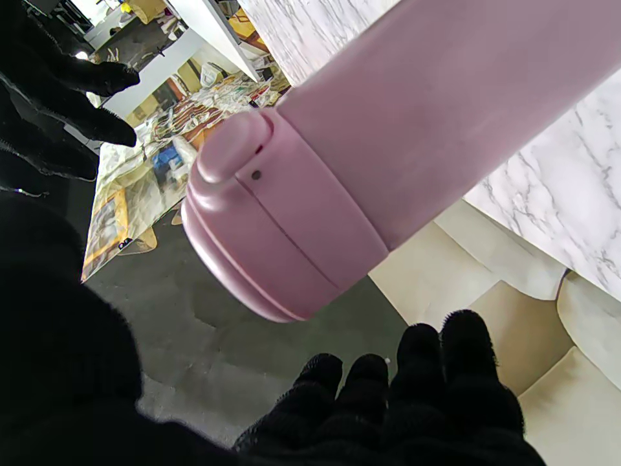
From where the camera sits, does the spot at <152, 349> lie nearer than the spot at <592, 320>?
No.
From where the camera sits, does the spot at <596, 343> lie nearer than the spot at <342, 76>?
No.
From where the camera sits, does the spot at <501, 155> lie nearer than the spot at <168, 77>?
Yes.
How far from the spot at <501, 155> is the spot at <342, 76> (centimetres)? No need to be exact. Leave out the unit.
6
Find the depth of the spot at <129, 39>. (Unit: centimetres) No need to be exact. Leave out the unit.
371
